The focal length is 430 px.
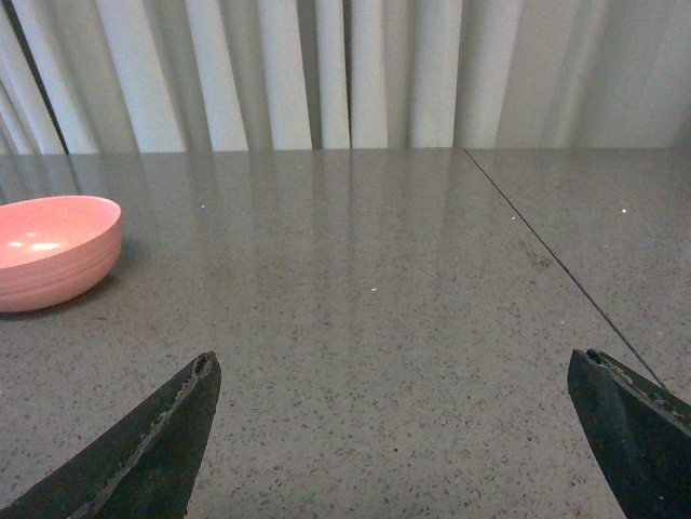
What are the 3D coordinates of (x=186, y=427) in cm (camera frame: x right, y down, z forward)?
(-3.1, 3.1, 8.2)

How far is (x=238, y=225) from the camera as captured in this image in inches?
18.48

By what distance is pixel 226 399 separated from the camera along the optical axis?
25.7cm

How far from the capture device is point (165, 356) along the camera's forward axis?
29.1 centimetres

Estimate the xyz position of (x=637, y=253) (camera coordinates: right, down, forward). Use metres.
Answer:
(0.273, -0.010, 0.399)

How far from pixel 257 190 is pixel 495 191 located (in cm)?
30.4

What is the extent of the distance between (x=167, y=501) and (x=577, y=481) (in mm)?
205

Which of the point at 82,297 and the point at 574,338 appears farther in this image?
the point at 82,297

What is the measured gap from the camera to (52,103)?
27.25 inches

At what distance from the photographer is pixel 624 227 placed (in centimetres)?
44.7

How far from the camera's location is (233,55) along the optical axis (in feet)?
2.175

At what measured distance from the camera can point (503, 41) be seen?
63.6 centimetres

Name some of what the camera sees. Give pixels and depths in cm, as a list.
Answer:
- bowl (53, 265): 29.9 cm

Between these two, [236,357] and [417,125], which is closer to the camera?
[236,357]

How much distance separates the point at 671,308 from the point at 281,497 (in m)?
0.314

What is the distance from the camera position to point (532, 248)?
41.2 centimetres

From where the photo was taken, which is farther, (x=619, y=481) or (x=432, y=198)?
(x=432, y=198)

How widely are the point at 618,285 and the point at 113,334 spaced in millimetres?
398
